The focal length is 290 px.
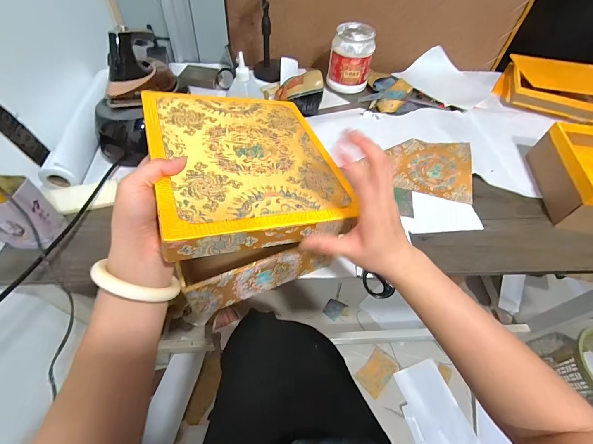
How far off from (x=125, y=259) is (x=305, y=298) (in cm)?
96.4

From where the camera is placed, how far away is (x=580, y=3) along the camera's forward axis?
0.929 metres

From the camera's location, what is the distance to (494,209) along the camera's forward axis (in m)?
0.583

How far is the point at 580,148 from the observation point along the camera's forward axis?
683 mm

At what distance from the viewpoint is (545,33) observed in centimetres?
103.1

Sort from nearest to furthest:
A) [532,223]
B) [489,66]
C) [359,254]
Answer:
1. [359,254]
2. [532,223]
3. [489,66]

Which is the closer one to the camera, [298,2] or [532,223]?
[532,223]

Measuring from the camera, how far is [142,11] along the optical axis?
0.791 metres

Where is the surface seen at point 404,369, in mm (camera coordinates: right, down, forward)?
(391, 536, 1059)

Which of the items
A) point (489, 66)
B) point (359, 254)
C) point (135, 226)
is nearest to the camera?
point (135, 226)

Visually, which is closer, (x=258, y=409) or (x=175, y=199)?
(x=175, y=199)

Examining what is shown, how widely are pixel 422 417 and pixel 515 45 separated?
1.413 metres

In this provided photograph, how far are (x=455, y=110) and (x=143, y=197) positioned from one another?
31.97 inches

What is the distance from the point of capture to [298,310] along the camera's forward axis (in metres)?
1.159

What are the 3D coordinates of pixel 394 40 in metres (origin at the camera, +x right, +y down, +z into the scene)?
(0.282, -0.524, 0.842)

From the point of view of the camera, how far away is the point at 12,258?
1.546 feet

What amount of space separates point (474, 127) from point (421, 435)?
0.950 metres

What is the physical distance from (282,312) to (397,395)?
0.489 meters

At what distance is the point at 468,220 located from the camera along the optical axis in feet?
1.869

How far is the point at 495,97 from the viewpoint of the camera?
0.847 m

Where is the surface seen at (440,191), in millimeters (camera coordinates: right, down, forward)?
(303, -64, 615)

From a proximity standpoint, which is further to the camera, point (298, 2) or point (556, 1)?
point (556, 1)

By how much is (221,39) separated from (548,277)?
5.364 feet
